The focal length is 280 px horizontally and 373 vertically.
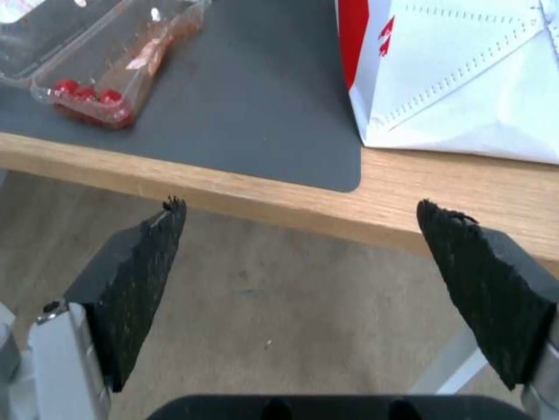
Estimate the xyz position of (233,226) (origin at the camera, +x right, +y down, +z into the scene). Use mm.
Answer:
(-190, 52, 1137)

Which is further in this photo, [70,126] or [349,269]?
[349,269]

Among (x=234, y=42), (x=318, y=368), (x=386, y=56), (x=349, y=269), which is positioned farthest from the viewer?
(x=349, y=269)

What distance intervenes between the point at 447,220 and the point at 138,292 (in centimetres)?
11.1

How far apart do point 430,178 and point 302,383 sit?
0.75 m

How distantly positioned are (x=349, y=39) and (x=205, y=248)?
3.011 ft

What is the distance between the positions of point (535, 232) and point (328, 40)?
0.28 m

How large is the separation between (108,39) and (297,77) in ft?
0.83

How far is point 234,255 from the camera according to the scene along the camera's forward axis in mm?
1073

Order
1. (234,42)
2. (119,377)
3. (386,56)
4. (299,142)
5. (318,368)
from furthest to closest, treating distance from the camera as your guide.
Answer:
(318,368)
(234,42)
(299,142)
(386,56)
(119,377)

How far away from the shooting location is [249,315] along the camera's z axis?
3.169 ft

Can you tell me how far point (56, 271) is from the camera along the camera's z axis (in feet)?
3.45

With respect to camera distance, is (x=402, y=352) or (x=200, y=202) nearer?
(x=200, y=202)

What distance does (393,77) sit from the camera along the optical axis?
9.24 inches

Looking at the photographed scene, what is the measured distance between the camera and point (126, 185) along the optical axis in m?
0.27

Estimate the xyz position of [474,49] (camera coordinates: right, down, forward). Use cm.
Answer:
(14.4, -8.9, 20.9)

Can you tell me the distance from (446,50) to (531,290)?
0.18 metres

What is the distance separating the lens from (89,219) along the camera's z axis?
3.809 ft

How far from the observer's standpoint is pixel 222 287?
1.01 m

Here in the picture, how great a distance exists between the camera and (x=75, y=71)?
0.31 meters

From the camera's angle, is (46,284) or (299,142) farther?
(46,284)

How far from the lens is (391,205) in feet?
0.79

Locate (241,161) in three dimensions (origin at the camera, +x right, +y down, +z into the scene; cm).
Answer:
(-3.7, -3.4, 27.0)
